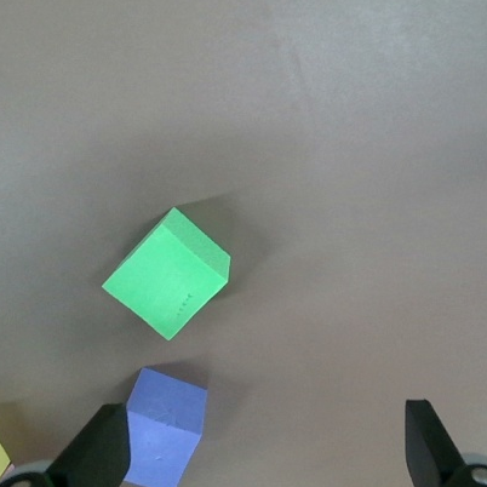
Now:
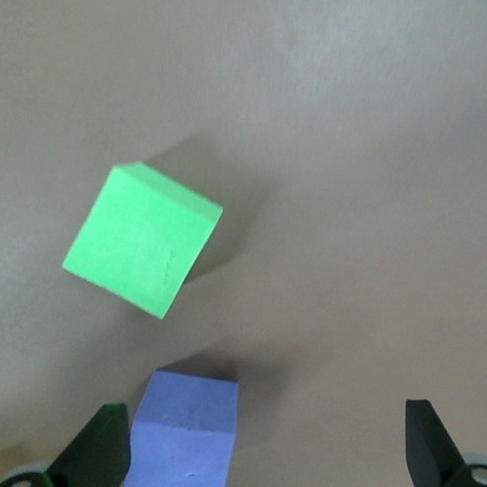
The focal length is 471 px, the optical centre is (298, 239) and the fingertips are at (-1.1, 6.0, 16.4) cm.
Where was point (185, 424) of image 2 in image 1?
[164, 420]
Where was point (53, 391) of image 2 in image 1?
[57, 367]
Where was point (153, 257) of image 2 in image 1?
[173, 294]
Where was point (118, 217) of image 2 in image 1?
[154, 259]
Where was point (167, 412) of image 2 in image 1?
[151, 407]
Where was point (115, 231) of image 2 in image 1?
[150, 269]
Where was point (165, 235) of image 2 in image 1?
[187, 281]
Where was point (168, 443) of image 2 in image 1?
[148, 432]
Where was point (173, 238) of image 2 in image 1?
[193, 284]
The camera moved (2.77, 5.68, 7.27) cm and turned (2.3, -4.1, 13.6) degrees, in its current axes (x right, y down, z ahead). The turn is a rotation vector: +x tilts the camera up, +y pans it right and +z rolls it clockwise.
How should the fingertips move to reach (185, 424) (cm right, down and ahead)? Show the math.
In image 1: (164, 420)
Lens distortion: small
With the camera's turn undone = (164, 420) rotated by (-2.3, 4.1, -13.6) degrees = (246, 462)
Disparity in x = 246 - 185 = 61 px
Pixels from centre = 246 - 298 = -52 px
Depth = (focal length · move right - pixels from centre · move ahead) / disparity = (471 · 2.77 - (-52) · 7.27) / 61 = (1304.67 - (-378.04)) / 61 = 1682.71 / 61 = 27.6 cm
Right of the camera = (x - centre x) · depth / focal length = (185 - 298) · 27.6 / 471 = -6.6 cm
Down from the camera = (y - centre y) · depth / focal length = (424 - 239) · 27.6 / 471 = 10.8 cm
From the fingertips = (right, down, depth) - fingertips = (-6.6, 10.8, 27.6) - (-1.1, 6.0, 16.4) = (-5.5, 4.8, 11.2) cm
Between the fingers? no
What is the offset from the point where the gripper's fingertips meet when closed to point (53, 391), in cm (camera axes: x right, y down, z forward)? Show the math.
In image 1: (57, 367)
Lens distortion: small
With the camera's turn undone = (57, 367) rotated by (-2.3, 4.1, -13.6) degrees = (133, 432)
Disparity in x = 133 - 53 = 80 px
Pixels from centre = 133 - 298 = -165 px
Depth = (focal length · move right - pixels from centre · move ahead) / disparity = (471 · 2.77 - (-165) · 7.27) / 80 = (1304.67 - (-1199.55)) / 80 = 2504.22 / 80 = 31.3 cm
Right of the camera ≈ -16.5 cm
Down from the camera ≈ 10.2 cm
From the fingertips = (right, down, depth) - fingertips = (-16.5, 10.2, 31.3) - (-1.1, 6.0, 16.4) = (-15.4, 4.2, 14.9) cm
Between the fingers? no
